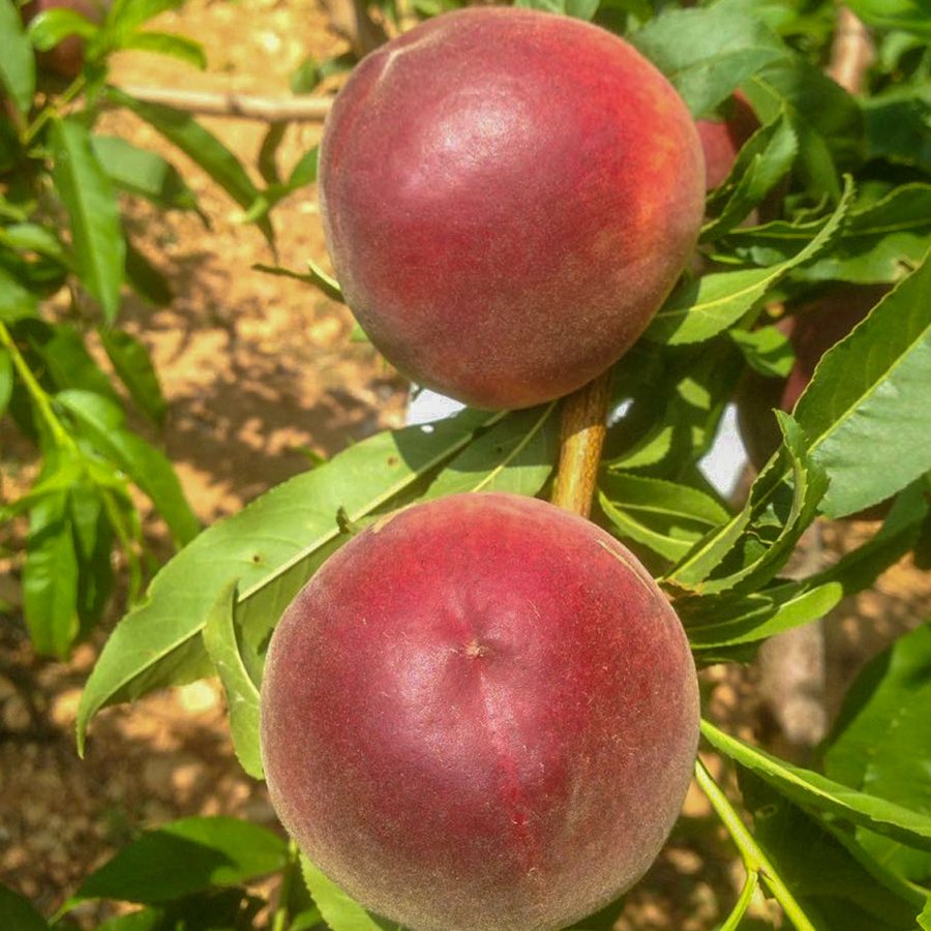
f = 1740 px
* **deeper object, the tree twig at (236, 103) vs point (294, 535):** the tree twig at (236, 103)
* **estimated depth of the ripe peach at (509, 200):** 0.308 m
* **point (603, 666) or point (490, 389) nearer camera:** point (603, 666)
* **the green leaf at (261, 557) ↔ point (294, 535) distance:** 0.008 m
